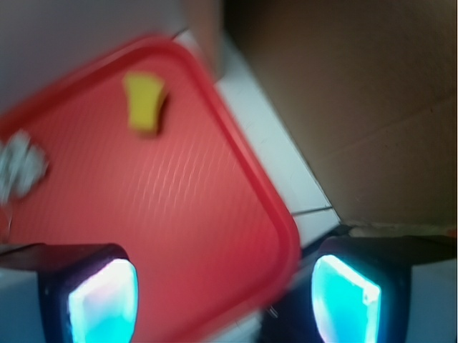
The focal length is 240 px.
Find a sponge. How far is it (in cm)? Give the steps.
Position in the image: (144, 87)
Edges: (128, 103), (162, 103)
Size in the image = 162 − 128 = 34 px
Real size ≈ 3.3 cm
Depth = focal length × real size / size in the image = 240 × 3.3 / 34 = 23.3 cm
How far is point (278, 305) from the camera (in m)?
0.230
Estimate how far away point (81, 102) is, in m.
0.261
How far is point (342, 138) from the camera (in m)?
0.181
